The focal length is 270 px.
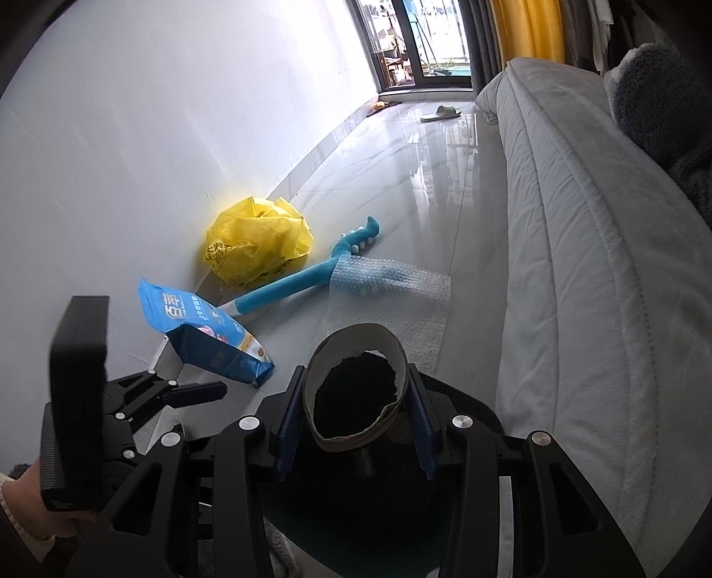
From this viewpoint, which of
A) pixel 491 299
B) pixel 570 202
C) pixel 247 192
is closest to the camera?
pixel 570 202

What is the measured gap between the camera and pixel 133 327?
1.919 ft

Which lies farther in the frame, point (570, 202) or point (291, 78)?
point (291, 78)

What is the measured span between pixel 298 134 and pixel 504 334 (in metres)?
1.17

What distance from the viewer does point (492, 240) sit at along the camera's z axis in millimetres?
672

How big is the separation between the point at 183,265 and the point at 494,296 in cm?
87.2

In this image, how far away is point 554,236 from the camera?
192 mm

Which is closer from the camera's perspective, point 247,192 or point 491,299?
point 491,299

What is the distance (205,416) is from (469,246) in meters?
0.85

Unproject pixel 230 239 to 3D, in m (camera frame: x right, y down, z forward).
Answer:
(-0.382, -0.183, 0.754)

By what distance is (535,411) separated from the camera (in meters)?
0.14

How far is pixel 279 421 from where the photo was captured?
78 millimetres

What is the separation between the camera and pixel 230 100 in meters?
0.69

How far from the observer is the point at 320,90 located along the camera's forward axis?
43.11 inches

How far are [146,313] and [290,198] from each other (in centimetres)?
85.5

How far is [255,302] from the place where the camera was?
71.1cm

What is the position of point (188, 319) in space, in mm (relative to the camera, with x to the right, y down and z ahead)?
(-327, 38, 463)

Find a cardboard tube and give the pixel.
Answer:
[354,387]
